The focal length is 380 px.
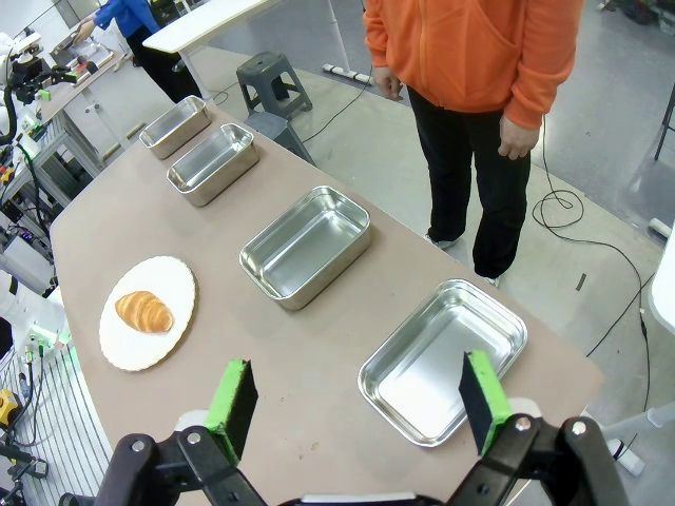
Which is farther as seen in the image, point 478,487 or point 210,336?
point 210,336

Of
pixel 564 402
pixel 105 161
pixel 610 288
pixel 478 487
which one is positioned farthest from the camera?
pixel 105 161

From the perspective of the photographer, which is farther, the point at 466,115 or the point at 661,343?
the point at 661,343

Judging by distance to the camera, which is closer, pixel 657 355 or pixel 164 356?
pixel 164 356

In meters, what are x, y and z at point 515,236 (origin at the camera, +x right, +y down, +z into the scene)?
(0.588, -0.082, 1.167)

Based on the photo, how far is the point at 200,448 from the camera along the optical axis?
3.41 inches

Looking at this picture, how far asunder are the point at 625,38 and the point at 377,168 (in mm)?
2471

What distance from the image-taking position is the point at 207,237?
0.676 meters

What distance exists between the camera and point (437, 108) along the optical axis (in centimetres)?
93.2

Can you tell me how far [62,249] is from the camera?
81.5 cm

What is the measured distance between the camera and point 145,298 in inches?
23.13

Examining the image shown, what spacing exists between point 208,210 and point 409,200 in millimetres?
1202

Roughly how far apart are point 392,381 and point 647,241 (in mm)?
1519

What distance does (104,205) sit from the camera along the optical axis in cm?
84.8

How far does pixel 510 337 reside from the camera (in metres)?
0.426

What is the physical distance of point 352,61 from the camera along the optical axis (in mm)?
2500

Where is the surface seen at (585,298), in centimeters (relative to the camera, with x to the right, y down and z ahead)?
(94.7, 14.3, 123.4)

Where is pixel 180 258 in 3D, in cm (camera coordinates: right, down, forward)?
(-29.1, -0.5, 66.5)

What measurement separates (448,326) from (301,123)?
6.827 feet

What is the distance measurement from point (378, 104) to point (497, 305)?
2045 mm

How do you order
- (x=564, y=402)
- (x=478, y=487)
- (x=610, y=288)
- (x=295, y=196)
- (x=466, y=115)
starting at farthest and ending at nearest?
(x=610, y=288) > (x=466, y=115) > (x=295, y=196) > (x=564, y=402) > (x=478, y=487)

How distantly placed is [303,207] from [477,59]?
0.415 meters

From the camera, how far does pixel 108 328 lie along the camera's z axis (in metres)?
0.609
